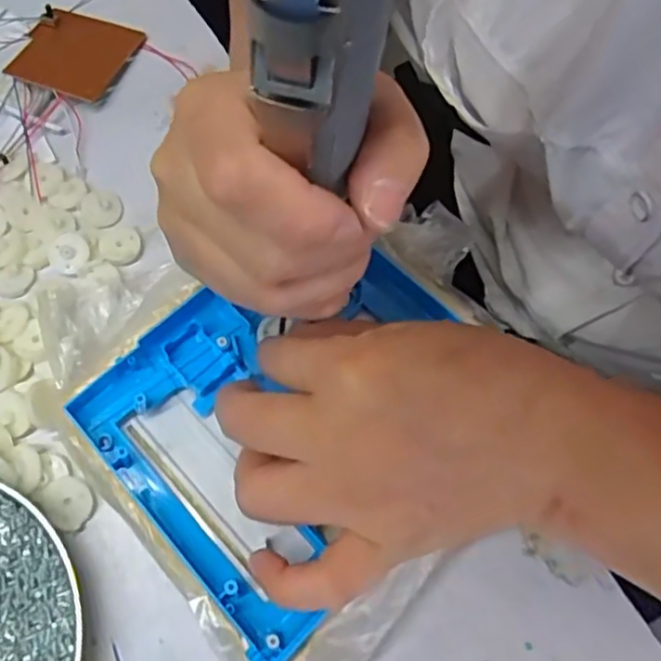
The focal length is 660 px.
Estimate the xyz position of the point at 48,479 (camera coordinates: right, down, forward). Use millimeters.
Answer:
(-136, 70, 306)

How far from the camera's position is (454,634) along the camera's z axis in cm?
31.9

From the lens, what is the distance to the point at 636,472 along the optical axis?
0.241 meters

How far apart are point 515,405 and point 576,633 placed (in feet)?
0.462

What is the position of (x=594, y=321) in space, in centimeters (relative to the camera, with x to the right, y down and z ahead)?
(12.4, -0.8, 36.1)

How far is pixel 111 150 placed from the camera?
379mm

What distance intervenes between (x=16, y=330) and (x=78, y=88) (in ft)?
0.553

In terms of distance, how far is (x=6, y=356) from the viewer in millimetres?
317

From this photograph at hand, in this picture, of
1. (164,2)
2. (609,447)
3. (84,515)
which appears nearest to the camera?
(609,447)

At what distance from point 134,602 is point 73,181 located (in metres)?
0.228

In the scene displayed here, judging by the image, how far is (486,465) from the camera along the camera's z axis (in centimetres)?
24.3

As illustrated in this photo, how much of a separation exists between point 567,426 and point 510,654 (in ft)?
0.433

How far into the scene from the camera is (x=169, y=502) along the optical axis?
0.289 m

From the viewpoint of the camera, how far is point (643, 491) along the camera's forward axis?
0.242 metres

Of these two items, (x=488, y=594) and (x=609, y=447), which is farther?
(x=488, y=594)

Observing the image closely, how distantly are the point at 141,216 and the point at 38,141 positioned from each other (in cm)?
8.6

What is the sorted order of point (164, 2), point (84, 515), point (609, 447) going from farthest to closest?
1. point (164, 2)
2. point (84, 515)
3. point (609, 447)

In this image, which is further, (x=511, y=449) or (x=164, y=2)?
(x=164, y=2)

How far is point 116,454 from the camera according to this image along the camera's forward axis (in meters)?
0.283

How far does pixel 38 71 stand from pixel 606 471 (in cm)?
37.5

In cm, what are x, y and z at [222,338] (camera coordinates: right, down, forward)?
(-5.3, 0.2, 30.7)

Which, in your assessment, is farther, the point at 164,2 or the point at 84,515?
the point at 164,2

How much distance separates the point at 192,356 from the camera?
12.17 inches
